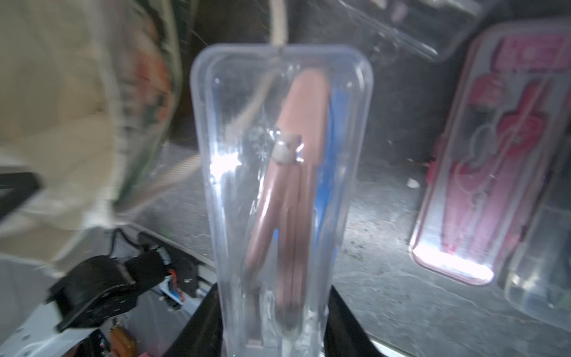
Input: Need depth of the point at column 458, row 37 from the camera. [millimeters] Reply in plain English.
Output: Seen from the camera, the point at column 458, row 37 lies at a depth of 138 millimeters.
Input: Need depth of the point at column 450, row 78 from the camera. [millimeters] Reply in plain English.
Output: Seen from the camera, the point at column 450, row 78 lies at a depth of 143 millimeters.
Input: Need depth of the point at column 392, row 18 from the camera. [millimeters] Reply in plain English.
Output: Seen from the camera, the point at column 392, row 18 lies at a depth of 156 millimeters.
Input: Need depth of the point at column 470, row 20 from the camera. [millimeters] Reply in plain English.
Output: Seen from the camera, the point at column 470, row 20 lies at a depth of 134 millimeters.
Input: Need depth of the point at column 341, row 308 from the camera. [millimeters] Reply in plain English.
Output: Seen from the camera, the point at column 341, row 308 lies at a depth of 75 millimeters.
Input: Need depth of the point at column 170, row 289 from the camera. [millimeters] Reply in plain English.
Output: Seen from the camera, the point at column 170, row 289 lies at a depth of 402 millimeters.
